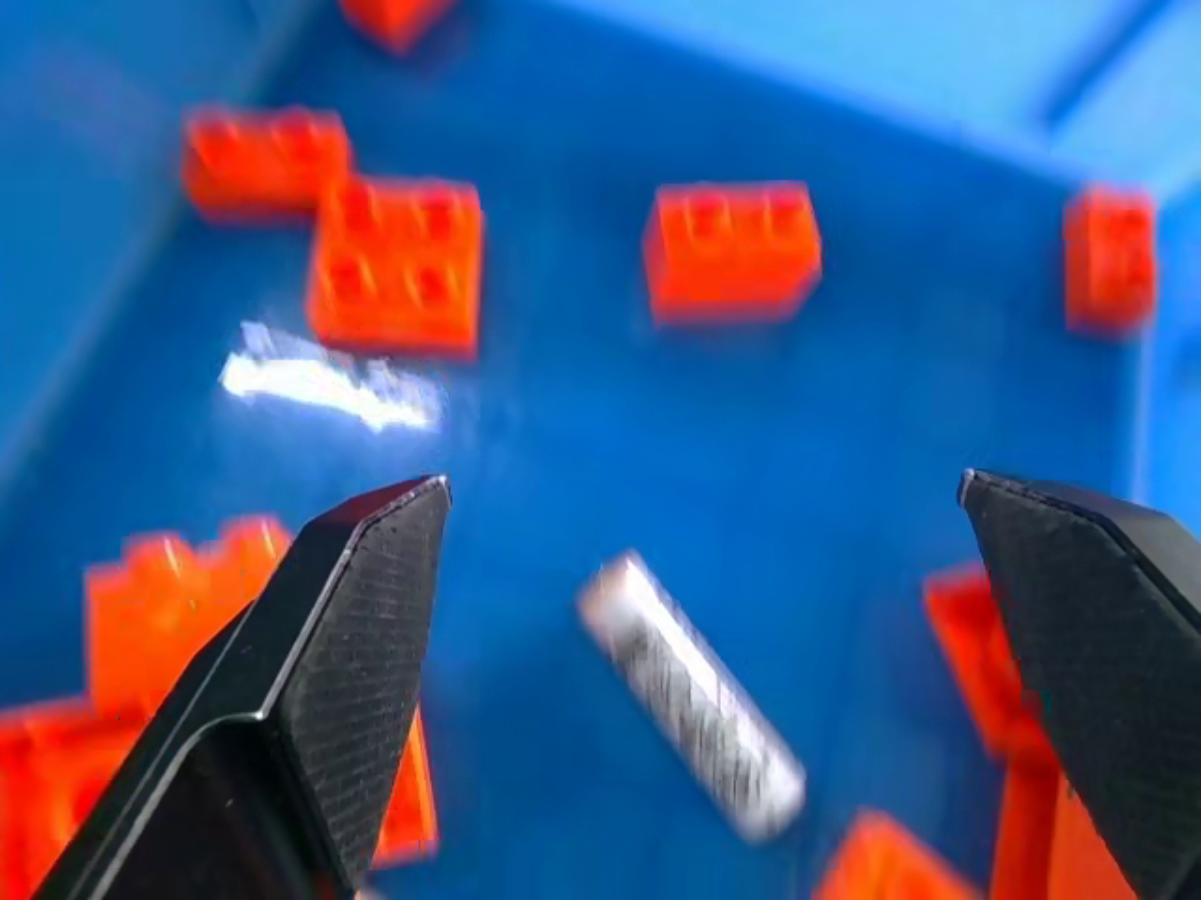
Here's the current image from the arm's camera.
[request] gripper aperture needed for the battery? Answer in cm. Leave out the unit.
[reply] 1.7
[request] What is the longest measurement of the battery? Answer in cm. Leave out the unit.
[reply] 5.9
